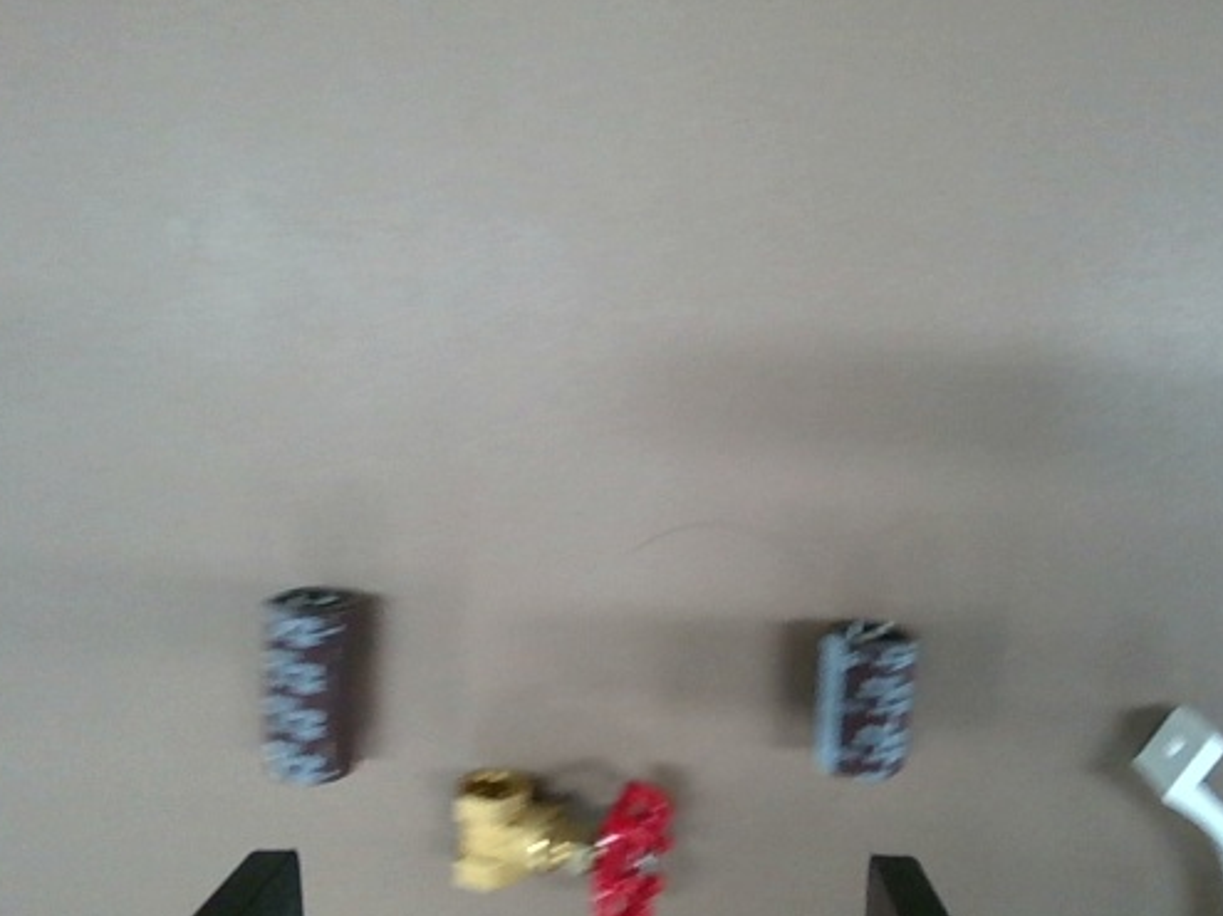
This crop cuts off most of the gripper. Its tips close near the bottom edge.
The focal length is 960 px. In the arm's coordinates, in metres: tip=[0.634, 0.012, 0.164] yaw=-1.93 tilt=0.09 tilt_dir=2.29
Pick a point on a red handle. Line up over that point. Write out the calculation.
Red handle: at (632, 838)
Spot straight below the gripper: (635, 641)
Error right in the image ~ 0.000 m
Error up in the image ~ -0.056 m
Image right, in the arm's axes = (cos(yaw), sin(yaw)) = (cos(-1.93), sin(-1.93)) = (-0.352, -0.936)
Image up, in the arm's axes = (-sin(yaw), cos(yaw)) = (0.936, -0.352)
Move = error right * image right + error up * image up = 0.000 * (-0.352, -0.936) + (-0.056) * (0.936, -0.352) = (-0.052, 0.020) m
Target = tip + move = (0.634, 0.012) + (-0.052, 0.020) = (0.582, 0.032) m
Distance to move = sqrt((-0.052)**2 + 0.020**2) = 0.056 m
Lined up before moving (within 0.02 m)? 0.056 >= 0.02, so no
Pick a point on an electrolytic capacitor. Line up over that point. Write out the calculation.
Electrolytic capacitor: at (320, 627)
Spot straight below the gripper: (635, 641)
Error right in the image ~ -0.100 m
Error up in the image ~ 0.013 m
Image right, in the arm's axes = (cos(yaw), sin(yaw)) = (cos(-1.93), sin(-1.93)) = (-0.352, -0.936)
Image up, in the arm's axes = (-sin(yaw), cos(yaw)) = (0.936, -0.352)
Move = error right * image right + error up * image up = -0.100 * (-0.352, -0.936) + 0.013 * (0.936, -0.352) = (0.047, 0.089) m
Target = tip + move = (0.634, 0.012) + (0.047, 0.089) = (0.681, 0.101) m
Distance to move = sqrt(0.047**2 + 0.089**2) = 0.101 m
Lined up before moving (within 0.02 m)? 0.101 >= 0.02, so no
